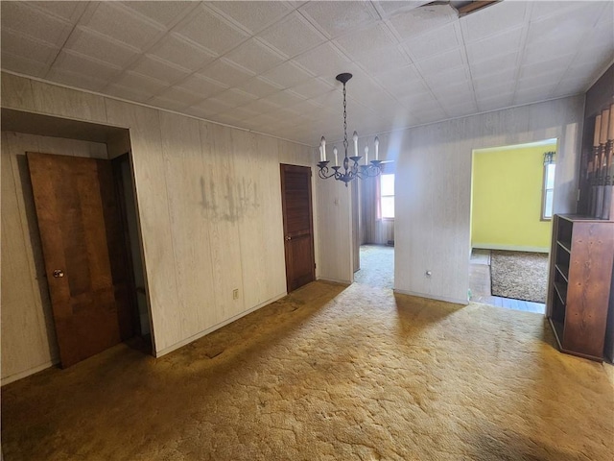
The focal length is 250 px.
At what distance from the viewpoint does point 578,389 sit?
6.47 feet

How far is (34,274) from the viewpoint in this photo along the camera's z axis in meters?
2.44

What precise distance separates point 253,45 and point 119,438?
2799mm

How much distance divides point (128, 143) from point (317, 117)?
2.04 metres

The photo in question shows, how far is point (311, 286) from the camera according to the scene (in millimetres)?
4582

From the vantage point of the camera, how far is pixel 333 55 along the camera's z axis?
1.76 meters

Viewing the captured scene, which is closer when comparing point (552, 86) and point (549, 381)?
point (549, 381)

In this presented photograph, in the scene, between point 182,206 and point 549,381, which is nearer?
point 549,381

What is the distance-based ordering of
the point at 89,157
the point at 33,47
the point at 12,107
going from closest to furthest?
the point at 33,47
the point at 12,107
the point at 89,157

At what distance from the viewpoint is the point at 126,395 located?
213 cm

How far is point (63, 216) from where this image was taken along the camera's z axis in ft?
8.20

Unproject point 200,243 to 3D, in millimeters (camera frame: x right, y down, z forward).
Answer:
(-1262, 154, 2992)

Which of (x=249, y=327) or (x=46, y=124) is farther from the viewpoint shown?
(x=249, y=327)

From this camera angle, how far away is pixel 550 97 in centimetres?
274

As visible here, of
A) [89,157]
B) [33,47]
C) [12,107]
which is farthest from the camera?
[89,157]

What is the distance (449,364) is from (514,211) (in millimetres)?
5821

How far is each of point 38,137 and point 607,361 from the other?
18.7ft

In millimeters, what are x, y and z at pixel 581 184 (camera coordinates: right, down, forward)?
(2979, -494, 2725)

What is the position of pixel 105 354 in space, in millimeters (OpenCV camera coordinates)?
(-2192, 1348, 2729)

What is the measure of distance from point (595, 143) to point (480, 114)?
119cm

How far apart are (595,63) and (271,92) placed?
106 inches

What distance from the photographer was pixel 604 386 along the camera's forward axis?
1987 millimetres

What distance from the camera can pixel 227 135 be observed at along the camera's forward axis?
10.6ft
